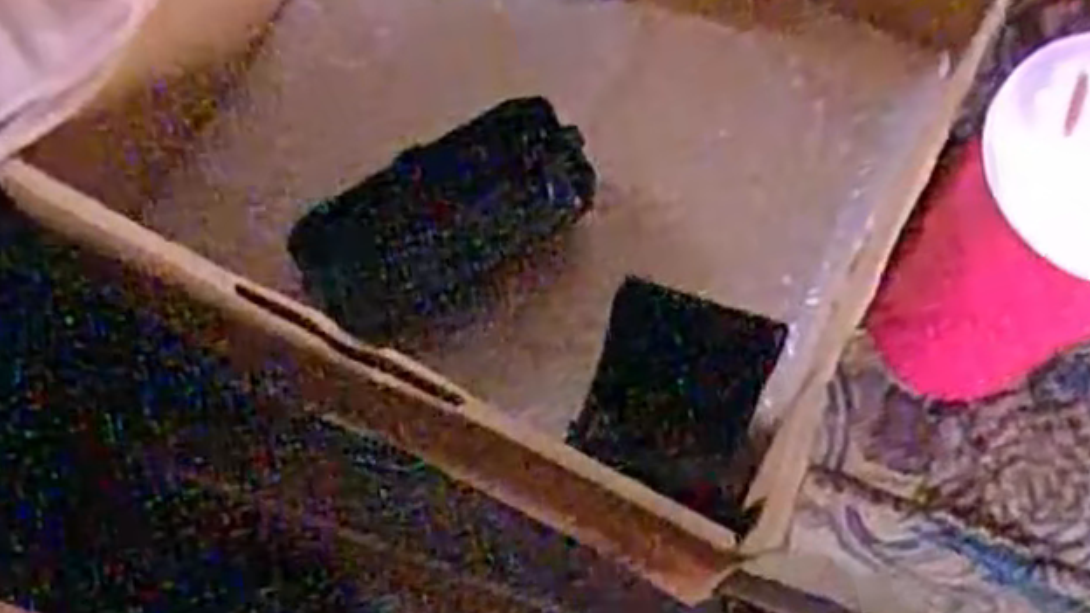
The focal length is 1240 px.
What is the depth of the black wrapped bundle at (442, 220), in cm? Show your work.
Endpoints: (310, 303), (582, 138)
True size ≈ 11.9 cm
Apparent size = sqrt((582 - 310)^2 + (303 - 138)^2) = 318 px
Distance = focal length * true size / apparent size = 1240 * 11.9 / 318 = 46.4 cm
